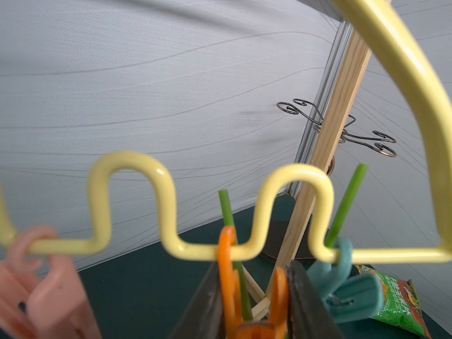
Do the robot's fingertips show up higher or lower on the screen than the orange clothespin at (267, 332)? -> Higher.
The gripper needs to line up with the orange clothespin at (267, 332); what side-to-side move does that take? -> Right: 0.003 m.
